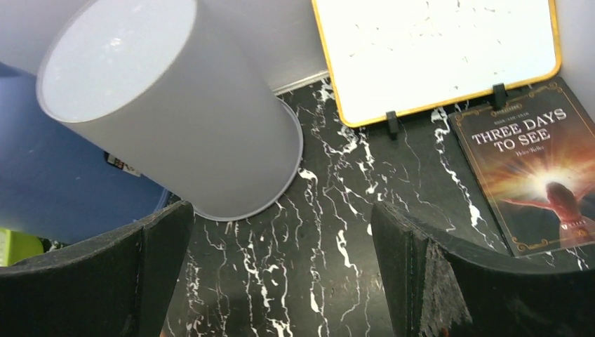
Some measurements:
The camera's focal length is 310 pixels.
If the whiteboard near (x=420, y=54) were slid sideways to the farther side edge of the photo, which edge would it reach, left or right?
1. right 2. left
2.
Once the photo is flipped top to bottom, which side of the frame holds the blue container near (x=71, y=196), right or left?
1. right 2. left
2.
